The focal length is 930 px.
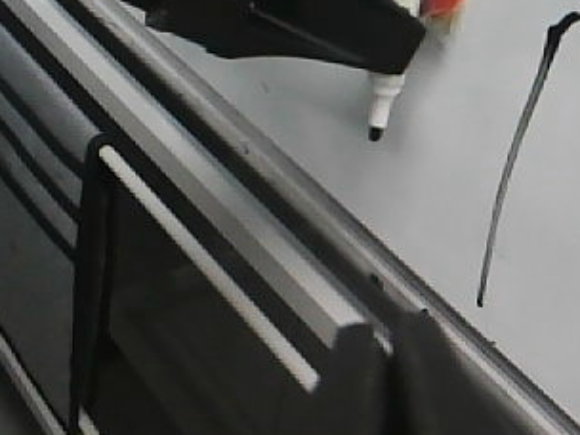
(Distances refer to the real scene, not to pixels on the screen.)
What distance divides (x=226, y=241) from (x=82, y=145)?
0.15 meters

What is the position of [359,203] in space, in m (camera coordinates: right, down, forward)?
(0.031, -0.006, 0.416)

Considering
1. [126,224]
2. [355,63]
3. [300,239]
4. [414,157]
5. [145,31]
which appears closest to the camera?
[355,63]

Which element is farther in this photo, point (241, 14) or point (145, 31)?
point (145, 31)

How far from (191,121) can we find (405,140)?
18.2 cm

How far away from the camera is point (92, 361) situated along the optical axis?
29.75 inches

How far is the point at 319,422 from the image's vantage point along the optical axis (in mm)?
89

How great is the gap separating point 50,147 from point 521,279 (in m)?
0.42

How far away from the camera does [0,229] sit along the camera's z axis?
808 mm

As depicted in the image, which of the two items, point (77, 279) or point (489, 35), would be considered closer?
point (489, 35)

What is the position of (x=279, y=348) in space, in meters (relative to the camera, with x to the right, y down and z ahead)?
(-0.005, 0.069, 0.510)

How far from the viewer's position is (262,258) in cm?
48.7

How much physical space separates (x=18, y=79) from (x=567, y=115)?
48.9cm

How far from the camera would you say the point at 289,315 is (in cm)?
50.0

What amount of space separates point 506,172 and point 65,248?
435 mm

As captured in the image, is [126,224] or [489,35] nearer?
[489,35]

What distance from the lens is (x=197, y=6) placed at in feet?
0.92

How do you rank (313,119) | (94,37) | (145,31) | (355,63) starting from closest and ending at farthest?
(355,63), (313,119), (145,31), (94,37)

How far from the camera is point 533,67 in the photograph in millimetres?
314

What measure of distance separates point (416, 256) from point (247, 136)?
0.12m

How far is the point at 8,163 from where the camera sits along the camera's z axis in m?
0.75

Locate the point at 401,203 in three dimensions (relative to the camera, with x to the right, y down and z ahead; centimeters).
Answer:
(4.7, -0.6, 39.2)

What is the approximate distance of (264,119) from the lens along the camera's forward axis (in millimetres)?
462
